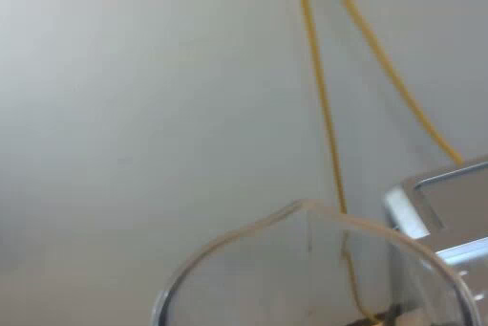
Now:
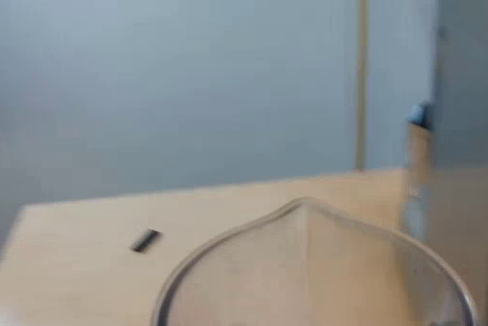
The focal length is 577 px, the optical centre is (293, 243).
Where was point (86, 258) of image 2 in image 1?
out of view
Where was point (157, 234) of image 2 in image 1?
out of view
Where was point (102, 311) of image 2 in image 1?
out of view
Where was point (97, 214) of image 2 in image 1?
out of view
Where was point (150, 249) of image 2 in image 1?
out of view
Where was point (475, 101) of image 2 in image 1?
out of view
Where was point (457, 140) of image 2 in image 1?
out of view
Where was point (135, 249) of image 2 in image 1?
out of view
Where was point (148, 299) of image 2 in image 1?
out of view
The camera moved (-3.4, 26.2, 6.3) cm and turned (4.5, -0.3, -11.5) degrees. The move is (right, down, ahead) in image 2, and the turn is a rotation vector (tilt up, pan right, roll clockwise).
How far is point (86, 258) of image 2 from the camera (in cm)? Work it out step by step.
Match in image 1: out of view, so can't triangulate
Estimated depth ≈ 52.5 cm
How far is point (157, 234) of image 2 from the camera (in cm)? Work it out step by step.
Match in image 1: out of view, so can't triangulate
Estimated depth ≈ 54.7 cm
